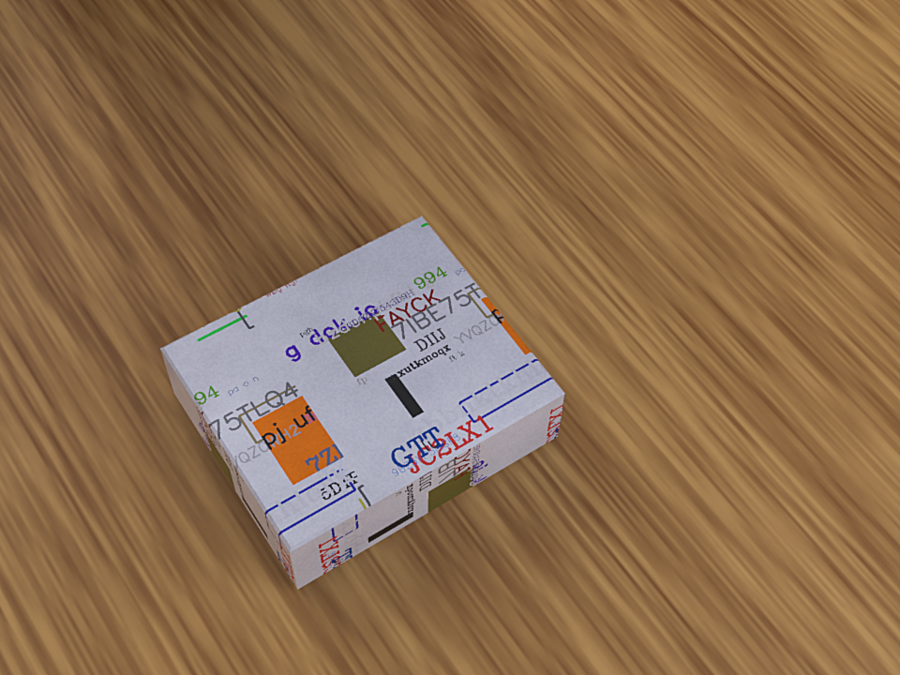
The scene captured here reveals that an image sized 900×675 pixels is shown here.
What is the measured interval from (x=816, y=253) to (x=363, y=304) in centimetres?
14.8

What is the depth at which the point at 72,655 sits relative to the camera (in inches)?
13.82

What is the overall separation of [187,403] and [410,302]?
68 millimetres

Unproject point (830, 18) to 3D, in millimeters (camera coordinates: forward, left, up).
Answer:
(481, -136, 114)

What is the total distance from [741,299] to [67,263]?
0.684 feet

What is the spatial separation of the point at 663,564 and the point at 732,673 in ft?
0.112

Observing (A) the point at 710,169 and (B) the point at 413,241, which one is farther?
(A) the point at 710,169

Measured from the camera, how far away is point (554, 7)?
1.582 ft

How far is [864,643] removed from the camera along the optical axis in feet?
1.168

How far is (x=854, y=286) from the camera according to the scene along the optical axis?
1.372 ft

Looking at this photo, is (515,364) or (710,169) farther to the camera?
(710,169)

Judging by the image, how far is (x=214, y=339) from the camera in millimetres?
373

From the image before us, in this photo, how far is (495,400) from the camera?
364 mm

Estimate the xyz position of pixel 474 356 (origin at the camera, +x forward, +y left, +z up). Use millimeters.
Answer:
(371, -7, -5)

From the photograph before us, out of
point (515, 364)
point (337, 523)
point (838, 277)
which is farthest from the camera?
point (838, 277)

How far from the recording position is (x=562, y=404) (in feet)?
1.217

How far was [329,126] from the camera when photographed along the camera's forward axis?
17.72 inches
